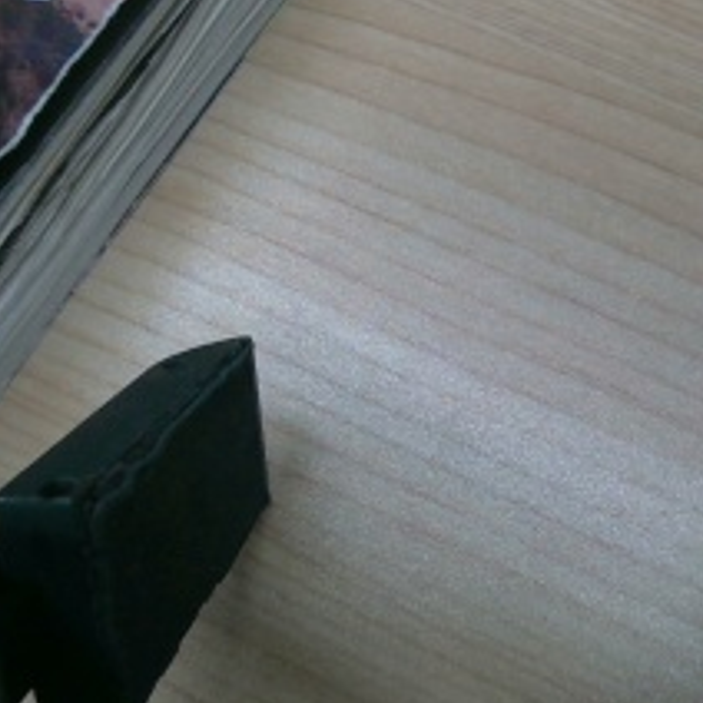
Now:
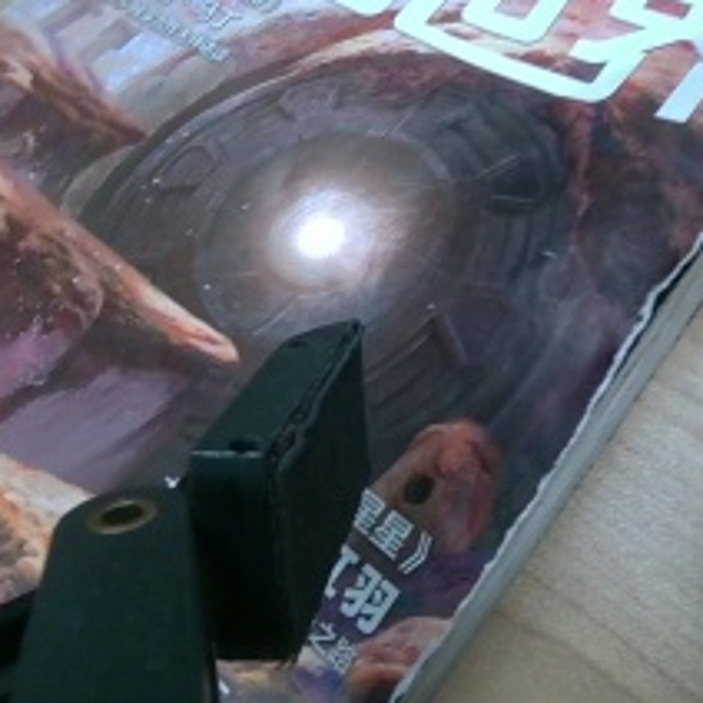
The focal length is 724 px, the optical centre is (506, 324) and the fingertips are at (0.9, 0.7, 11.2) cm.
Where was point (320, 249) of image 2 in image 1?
out of view
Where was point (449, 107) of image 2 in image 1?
out of view
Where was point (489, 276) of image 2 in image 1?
out of view
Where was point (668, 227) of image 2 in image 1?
[4, 117]
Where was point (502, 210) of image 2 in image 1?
out of view
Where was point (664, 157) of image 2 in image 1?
[19, 41]
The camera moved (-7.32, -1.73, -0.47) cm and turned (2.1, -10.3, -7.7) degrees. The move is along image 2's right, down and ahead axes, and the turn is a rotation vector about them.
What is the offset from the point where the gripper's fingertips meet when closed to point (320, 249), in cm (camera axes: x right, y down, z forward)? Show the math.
Match in image 1: out of view, so can't triangulate
Estimated depth ≈ 13.6 cm
Right of the camera = (x - centre x) · depth / focal length = (320 - 506) · 13.6 / 724 = -3.5 cm
Down from the camera = (y - centre y) · depth / focal length = (249 - 324) · 13.6 / 724 = -1.4 cm
Offset = (right, down, depth) - fingertips = (-3.5, -1.4, 13.6) - (0.9, 0.7, 11.2) = (-4.4, -2.1, 2.4) cm
Would closing now pinch that exact spot? no
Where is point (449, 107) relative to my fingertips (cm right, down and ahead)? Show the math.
Match in image 1: out of view, so can't triangulate
Estimated depth ≈ 14.5 cm
Right of the camera = (x - centre x) · depth / focal length = (449 - 506) · 14.5 / 724 = -1.1 cm
Down from the camera = (y - centre y) · depth / focal length = (107 - 324) · 14.5 / 724 = -4.3 cm
Offset = (right, down, depth) - fingertips = (-1.1, -4.3, 14.5) - (0.9, 0.7, 11.2) = (-2.0, -5.0, 3.3) cm
Would closing now pinch that exact spot? no
